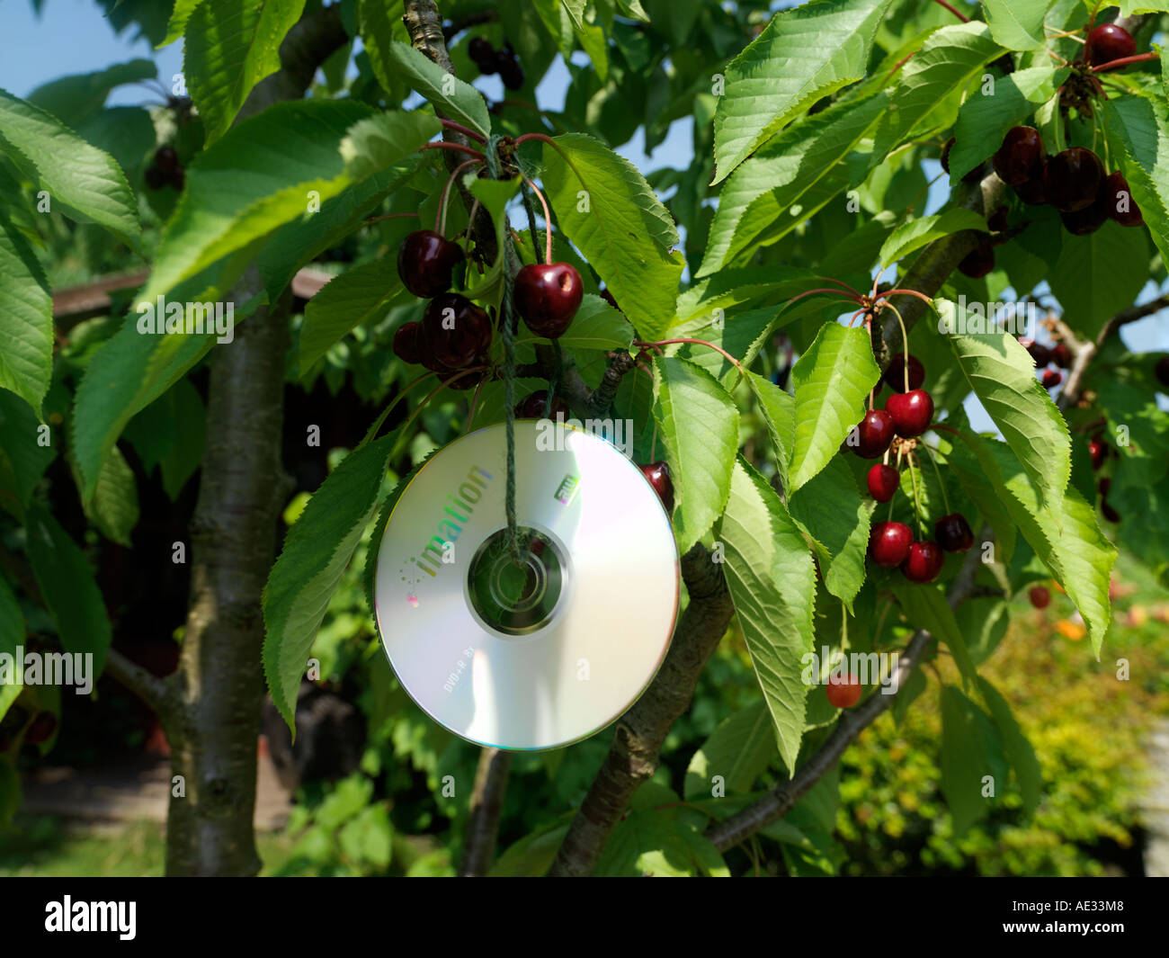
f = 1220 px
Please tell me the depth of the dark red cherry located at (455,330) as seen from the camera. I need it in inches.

17

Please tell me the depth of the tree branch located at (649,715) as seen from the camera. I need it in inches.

24

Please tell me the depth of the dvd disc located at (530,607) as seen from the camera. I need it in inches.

17

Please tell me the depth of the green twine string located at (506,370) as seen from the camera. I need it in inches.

17

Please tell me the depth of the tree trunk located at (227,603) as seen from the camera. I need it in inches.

32

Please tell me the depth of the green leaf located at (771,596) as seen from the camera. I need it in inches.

18

